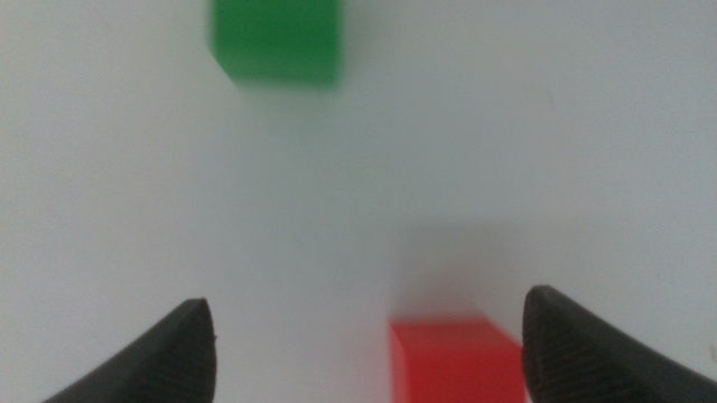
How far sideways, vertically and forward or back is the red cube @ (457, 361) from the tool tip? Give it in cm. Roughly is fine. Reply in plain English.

Relative to the gripper's fingertips, the red cube @ (457, 361) is positioned 3 centimetres right, 4 centimetres down and 4 centimetres forward.

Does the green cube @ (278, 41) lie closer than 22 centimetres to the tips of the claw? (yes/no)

Yes

